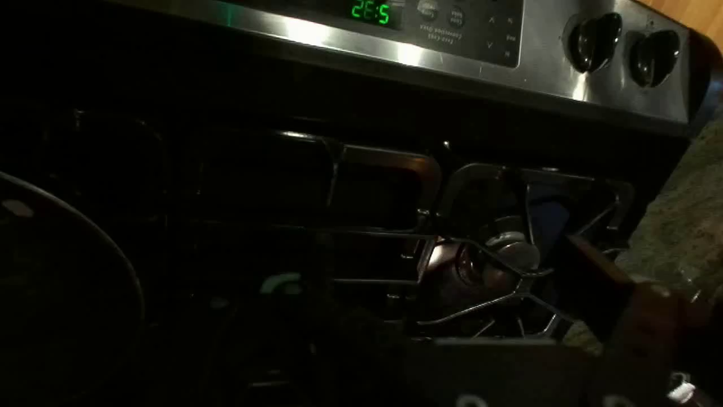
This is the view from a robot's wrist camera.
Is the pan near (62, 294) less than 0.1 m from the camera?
no
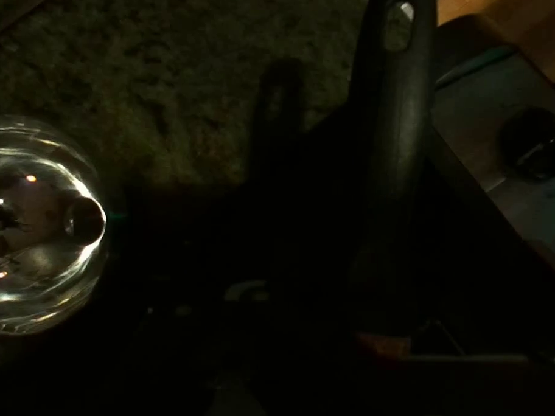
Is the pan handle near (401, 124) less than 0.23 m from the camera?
yes
